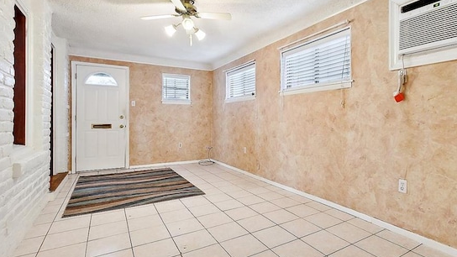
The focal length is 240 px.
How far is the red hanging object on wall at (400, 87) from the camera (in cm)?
222.7
